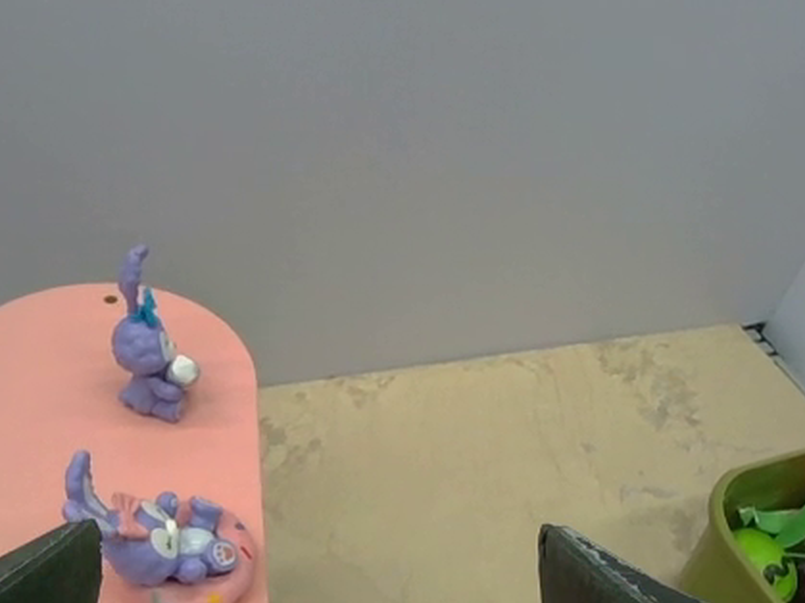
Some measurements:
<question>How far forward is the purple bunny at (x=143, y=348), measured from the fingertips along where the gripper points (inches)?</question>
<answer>Approx. 8 in</answer>
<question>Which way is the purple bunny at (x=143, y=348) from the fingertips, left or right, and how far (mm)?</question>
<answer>Left: 98 mm</answer>
